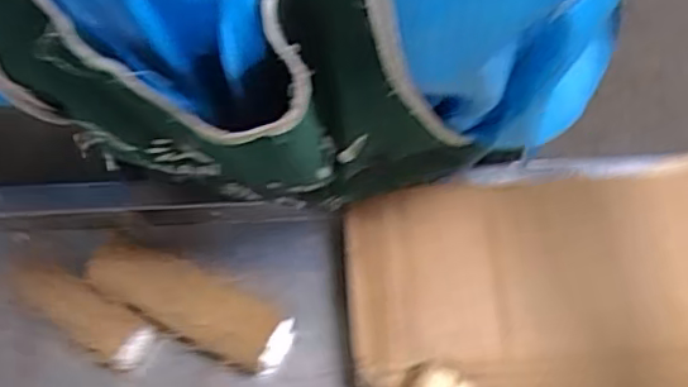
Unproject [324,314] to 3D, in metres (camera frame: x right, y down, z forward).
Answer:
(-0.014, 0.088, 0.539)

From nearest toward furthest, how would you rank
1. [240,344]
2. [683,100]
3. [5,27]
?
[5,27], [240,344], [683,100]

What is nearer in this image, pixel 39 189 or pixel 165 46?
pixel 165 46

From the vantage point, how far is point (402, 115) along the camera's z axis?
1.088 ft

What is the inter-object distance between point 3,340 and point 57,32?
34.3cm

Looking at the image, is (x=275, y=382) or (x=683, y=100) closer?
(x=275, y=382)

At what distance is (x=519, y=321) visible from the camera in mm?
496

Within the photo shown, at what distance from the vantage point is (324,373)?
1.714 ft

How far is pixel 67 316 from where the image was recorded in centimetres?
50.4

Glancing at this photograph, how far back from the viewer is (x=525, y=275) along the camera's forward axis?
0.51 metres

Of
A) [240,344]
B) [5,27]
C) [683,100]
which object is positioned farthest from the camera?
[683,100]

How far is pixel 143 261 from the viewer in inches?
19.85

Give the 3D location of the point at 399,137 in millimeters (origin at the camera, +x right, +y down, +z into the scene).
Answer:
(27, -28, 368)

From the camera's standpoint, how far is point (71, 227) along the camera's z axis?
550 mm

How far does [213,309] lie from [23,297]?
139 millimetres

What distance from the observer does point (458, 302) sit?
19.62 inches

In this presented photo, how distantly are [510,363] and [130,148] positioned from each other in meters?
0.28

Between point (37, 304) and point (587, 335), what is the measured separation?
0.38 metres

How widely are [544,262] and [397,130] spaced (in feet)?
0.67

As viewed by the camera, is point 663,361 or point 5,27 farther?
point 663,361

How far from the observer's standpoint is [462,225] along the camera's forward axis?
0.52 meters

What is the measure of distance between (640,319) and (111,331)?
14.05 inches

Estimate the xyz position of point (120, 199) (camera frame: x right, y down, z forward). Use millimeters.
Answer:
(-163, 4, 539)
